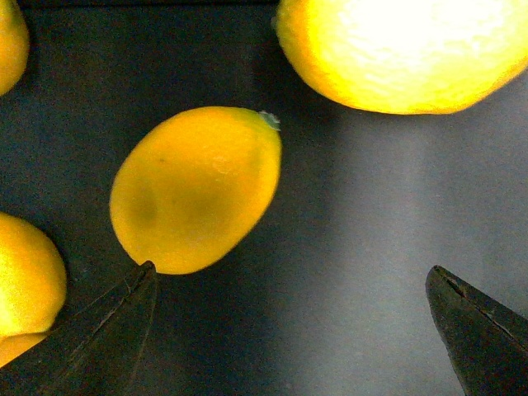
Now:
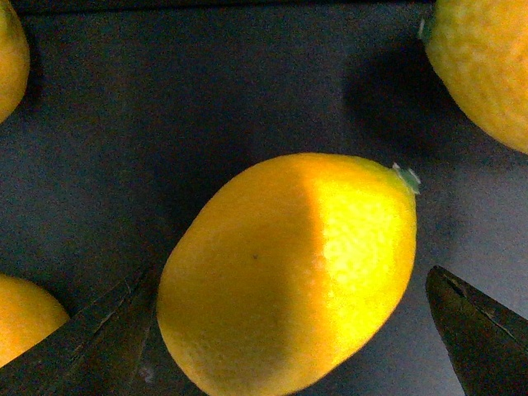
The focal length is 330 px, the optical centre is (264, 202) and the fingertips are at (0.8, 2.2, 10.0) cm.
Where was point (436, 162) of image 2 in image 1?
[301, 116]
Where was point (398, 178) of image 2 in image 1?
[261, 118]
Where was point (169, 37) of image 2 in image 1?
[130, 29]
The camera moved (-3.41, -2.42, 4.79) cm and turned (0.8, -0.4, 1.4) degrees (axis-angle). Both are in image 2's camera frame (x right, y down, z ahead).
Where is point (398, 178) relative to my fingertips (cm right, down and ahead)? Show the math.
Match in image 1: (261, 118)
Lens distortion: small
Corrected for the turn = (261, 118) rotated by (-0.8, 0.4, -1.4) degrees = (261, 123)
Parallax in x = 261 - 398 = -137 px
Pixels from centre = 261 - 264 = -3 px
Depth = (focal length · move right - pixels from centre · move ahead) / parallax = (330 · (-3.41) - (-3) · 4.79) / (-137) = (-1125.3 - (-14.37)) / (-137) = -1110.93 / (-137) = 8.1 cm
Right of the camera = (x - centre x) · depth / focal length = (398 - 264) · 8.1 / 330 = 3.3 cm
Down from the camera = (y - centre y) · depth / focal length = (178 - 202) · 8.1 / 330 = -0.6 cm
From the fingertips = (right, down, depth) - fingertips = (3.3, -0.6, 8.1) - (0.8, 2.2, 10.0) = (2.5, -2.8, -1.9) cm
Would closing now pinch that exact spot? no
